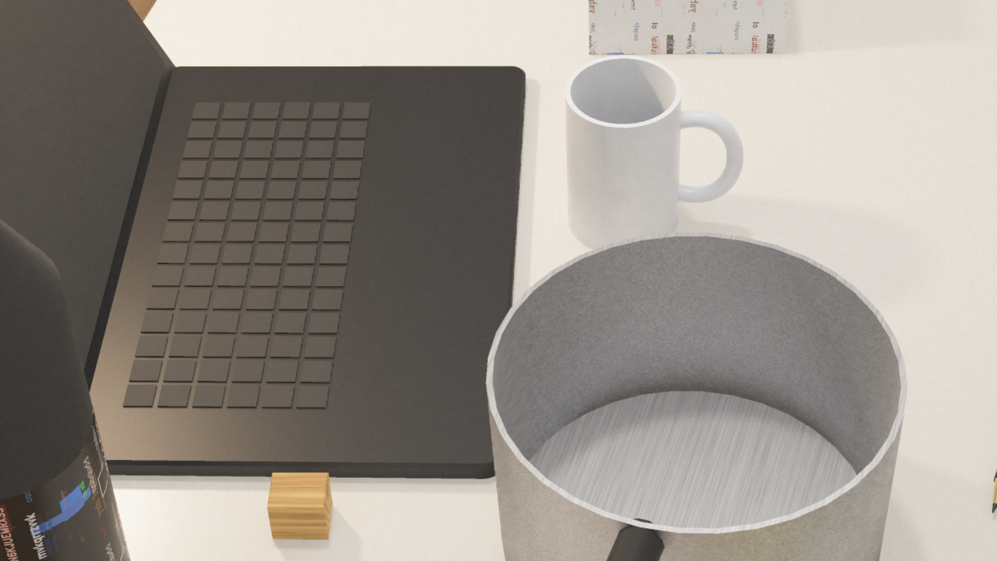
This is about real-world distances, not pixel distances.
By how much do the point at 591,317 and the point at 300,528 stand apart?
185 millimetres

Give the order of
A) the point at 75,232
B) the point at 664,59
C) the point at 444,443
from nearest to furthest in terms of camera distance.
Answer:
the point at 444,443 → the point at 75,232 → the point at 664,59

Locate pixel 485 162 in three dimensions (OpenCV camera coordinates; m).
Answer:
(-0.008, -0.072, 1.303)

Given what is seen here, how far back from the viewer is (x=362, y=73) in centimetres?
137.2

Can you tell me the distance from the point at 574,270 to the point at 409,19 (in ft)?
1.30

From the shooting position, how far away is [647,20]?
4.511 feet

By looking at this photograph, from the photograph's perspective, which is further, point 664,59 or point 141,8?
point 141,8

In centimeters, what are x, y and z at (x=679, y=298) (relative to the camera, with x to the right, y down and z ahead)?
(9.5, 1.0, 112.3)

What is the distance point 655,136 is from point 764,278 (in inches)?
5.34

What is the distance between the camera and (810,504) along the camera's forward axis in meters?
1.11

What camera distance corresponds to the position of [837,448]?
1.13 metres

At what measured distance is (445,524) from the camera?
3.646ft

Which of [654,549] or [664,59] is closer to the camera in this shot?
[654,549]

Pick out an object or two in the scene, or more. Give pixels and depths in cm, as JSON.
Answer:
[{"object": "laptop", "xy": [265, 246], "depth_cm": 125.4}, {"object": "block", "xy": [300, 505], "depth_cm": 109.0}]

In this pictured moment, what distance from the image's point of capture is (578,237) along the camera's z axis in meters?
1.26

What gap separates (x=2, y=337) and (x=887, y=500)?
429mm

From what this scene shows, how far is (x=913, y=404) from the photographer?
1160mm

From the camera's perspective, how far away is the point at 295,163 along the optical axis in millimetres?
1308
